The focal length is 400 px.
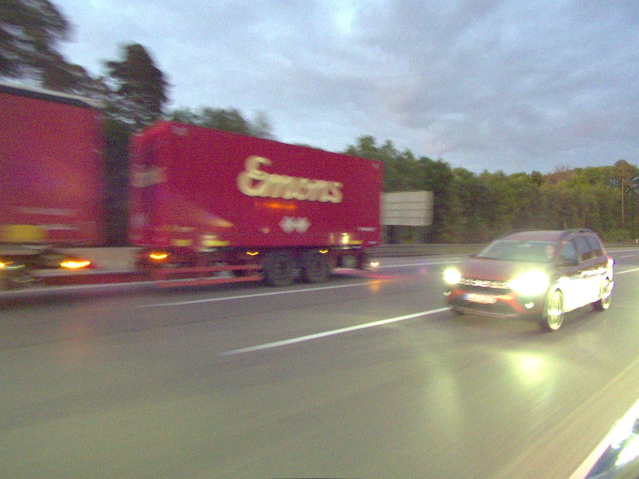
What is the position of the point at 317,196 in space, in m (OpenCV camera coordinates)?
(-0.07, -1.23, 11.76)

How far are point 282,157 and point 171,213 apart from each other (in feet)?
10.8

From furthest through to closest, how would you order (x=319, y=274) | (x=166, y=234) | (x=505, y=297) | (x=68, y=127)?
(x=319, y=274) > (x=166, y=234) > (x=68, y=127) > (x=505, y=297)

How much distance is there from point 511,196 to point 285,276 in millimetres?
74245

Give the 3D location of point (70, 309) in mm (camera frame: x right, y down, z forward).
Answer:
(-4721, 1268, 7471)

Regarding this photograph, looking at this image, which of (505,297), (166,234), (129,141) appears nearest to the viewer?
(505,297)

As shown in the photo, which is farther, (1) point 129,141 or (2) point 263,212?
(2) point 263,212

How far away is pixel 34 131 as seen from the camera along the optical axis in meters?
7.33

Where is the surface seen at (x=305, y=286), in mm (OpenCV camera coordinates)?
(-388, 1268, 11079)

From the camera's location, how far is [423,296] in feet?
31.3

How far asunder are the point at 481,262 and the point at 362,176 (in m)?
6.45

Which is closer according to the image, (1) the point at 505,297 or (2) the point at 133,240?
(1) the point at 505,297

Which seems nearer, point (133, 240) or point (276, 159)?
point (133, 240)

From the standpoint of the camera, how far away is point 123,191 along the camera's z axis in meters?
8.37

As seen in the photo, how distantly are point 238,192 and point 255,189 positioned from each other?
0.52 meters

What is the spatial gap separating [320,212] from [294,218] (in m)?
1.03

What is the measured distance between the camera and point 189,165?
925 centimetres

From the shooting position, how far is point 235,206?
10.1 m

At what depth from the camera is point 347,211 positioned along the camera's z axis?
12.6m

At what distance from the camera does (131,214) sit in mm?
8467

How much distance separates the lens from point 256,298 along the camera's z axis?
351 inches

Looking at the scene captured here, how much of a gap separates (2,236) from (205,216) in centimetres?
385

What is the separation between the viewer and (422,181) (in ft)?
184
